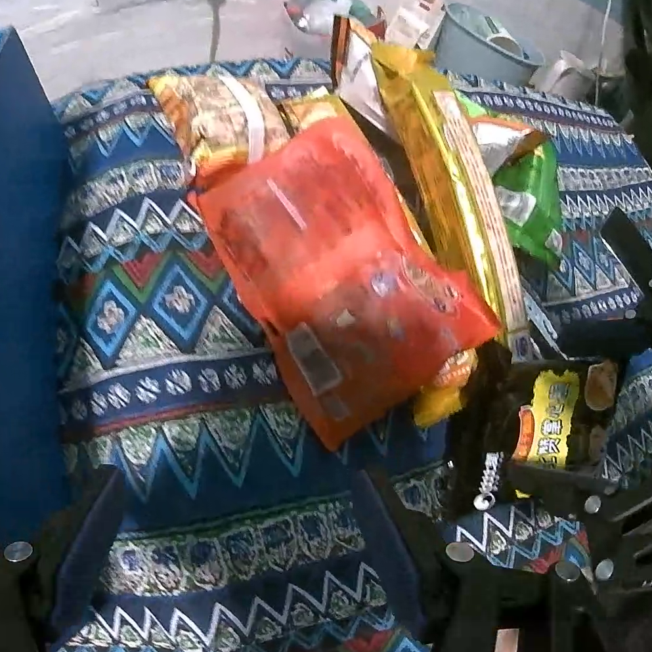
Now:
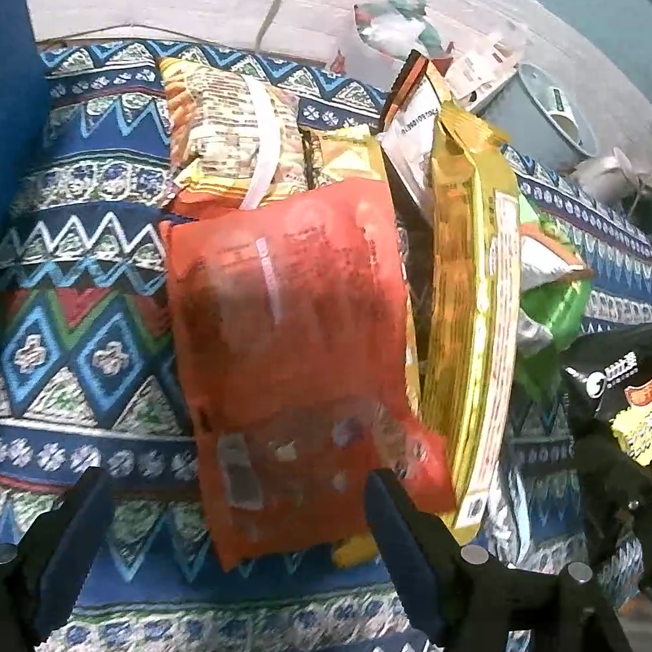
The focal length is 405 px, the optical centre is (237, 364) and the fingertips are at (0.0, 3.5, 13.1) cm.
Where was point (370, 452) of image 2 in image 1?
[408, 297]
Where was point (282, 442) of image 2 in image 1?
[338, 312]
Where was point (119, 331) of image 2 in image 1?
[181, 279]
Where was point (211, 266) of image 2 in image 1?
[238, 209]
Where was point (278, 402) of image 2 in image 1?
[323, 282]
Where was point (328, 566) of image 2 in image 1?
[414, 436]
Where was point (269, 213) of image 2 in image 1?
[269, 161]
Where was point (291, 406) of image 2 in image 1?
[334, 281]
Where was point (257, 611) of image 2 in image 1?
[364, 496]
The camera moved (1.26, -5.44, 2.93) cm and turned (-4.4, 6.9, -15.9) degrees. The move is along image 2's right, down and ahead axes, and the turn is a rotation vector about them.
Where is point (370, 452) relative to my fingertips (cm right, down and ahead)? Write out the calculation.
In image 1: (408, 297)
Lens distortion: large, but it has little effect on this depth
Without the rotation = (408, 297) rotated by (4.4, -6.9, 15.9) degrees = (371, 310)
Parallax in y = 310 − 452 = -142 px
Pixels from centre = 310 − 364 = -54 px
Depth = (focal length × move down − pixels from centre × move ahead) ÷ parallax = (405 × (-5.44) − (-54) × 2.93) ÷ (-142) = (-2203.2 − (-158.22)) ÷ (-142) = -2044.98 ÷ (-142) = 14.4 cm
Right of the camera ≈ 5.0 cm
Down from the camera ≈ 3.3 cm
From the fingertips = (right, down, depth) − fingertips = (5.0, 3.3, 14.4) − (0.0, 3.5, 13.1) = (5.0, -0.2, 1.3) cm
Would the fingertips close on that exact spot? no
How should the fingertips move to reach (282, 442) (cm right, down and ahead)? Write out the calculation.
In image 1: (338, 312)
Lens distortion: small
Without the rotation = (338, 312) rotated by (4.4, -6.9, 15.9) degrees = (303, 305)
Parallax in y = 305 − 442 = -137 px
Pixels from centre = 305 − 364 = -59 px
Depth = (focal length × move down − pixels from centre × move ahead) ÷ parallax = (405 × (-5.44) − (-59) × 2.93) ÷ (-137) = (-2203.2 − (-172.87)) ÷ (-137) = -2030.33 ÷ (-137) = 14.8 cm
Right of the camera = (x − centre x) × depth ÷ focal length = (282 − 237) × 14.8 ÷ 405 = 1.6 cm
Down from the camera = (y − centre y) × depth ÷ focal length = (442 − 364) × 14.8 ÷ 405 = 2.9 cm
From the fingertips = (right, down, depth) − fingertips = (1.6, 2.9, 14.8) − (0.0, 3.5, 13.1) = (1.6, -0.6, 1.7) cm
Would the fingertips close on that exact spot? no
